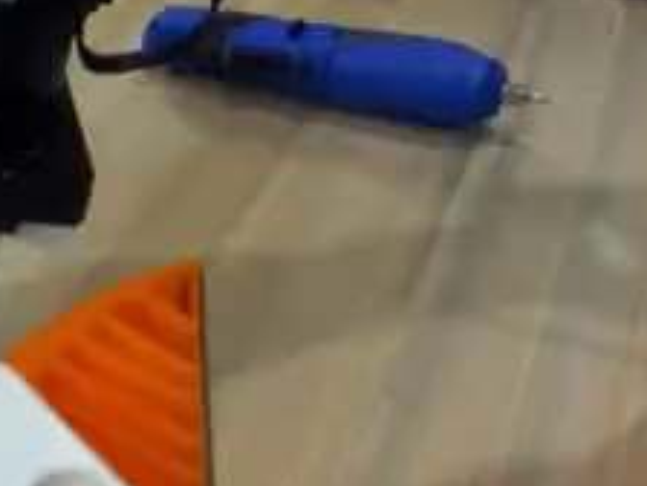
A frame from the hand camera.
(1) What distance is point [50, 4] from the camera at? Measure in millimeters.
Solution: 280mm
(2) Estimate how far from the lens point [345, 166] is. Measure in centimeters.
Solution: 55.4cm
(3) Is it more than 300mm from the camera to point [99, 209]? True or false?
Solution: true
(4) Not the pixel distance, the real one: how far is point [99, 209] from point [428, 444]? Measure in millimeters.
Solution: 202mm
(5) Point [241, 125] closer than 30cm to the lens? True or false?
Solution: false
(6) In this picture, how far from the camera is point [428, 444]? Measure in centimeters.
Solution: 39.8cm
